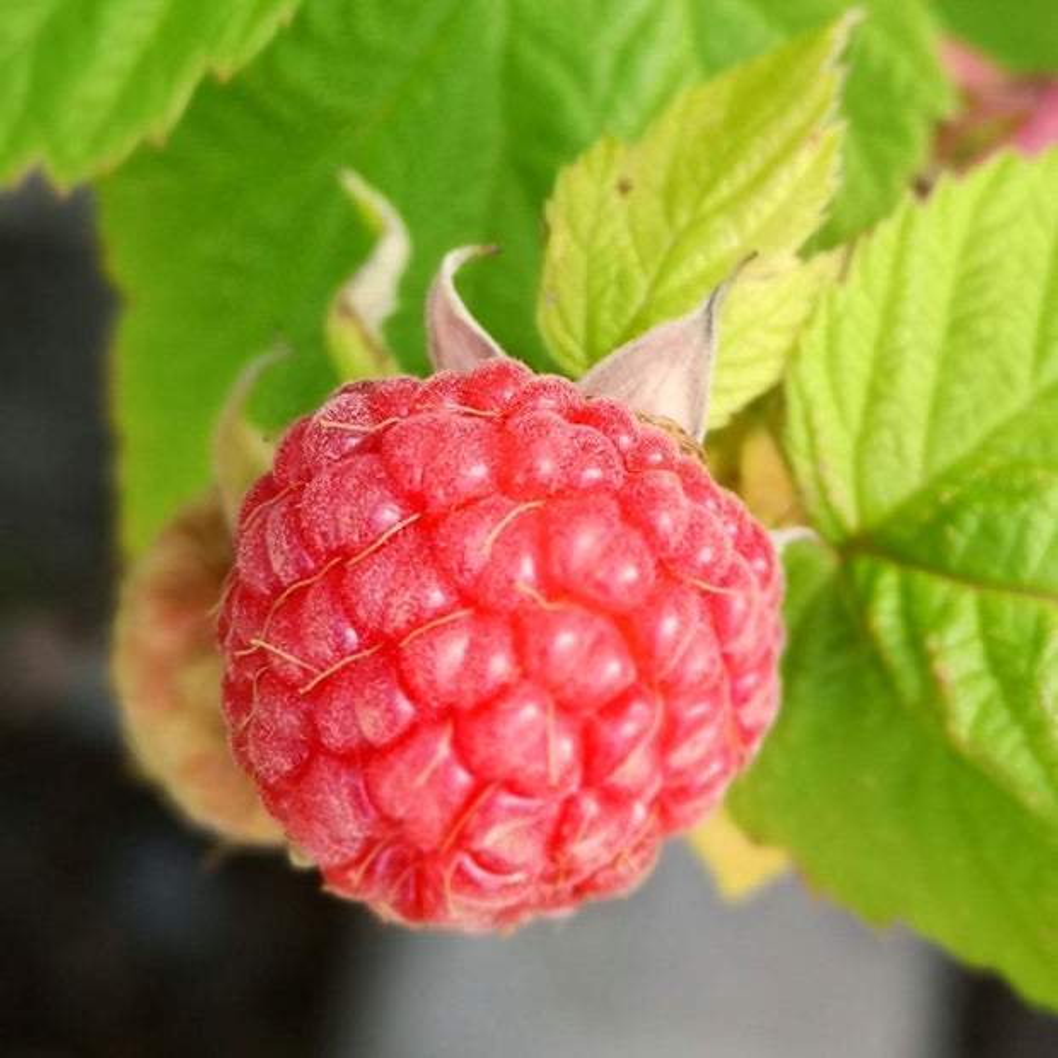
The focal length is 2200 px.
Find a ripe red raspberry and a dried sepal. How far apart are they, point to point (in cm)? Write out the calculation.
Ripe red raspberry: at (490, 642), depth ≈ 7.6 cm
Dried sepal: at (456, 319), depth ≈ 8.4 cm
Difference in the image plane ≈ 1.2 cm
Depth difference = 8.4 − 7.6 = 0.8 cm
Total distance = √(difference in the image plane² + depth difference²) = √(1.2² + 0.8²) = 1.4 cm
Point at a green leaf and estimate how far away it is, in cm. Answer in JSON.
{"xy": [702, 219], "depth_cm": 8.7}
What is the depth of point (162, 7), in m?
0.097
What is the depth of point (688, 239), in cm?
8.7
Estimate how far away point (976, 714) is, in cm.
8.9
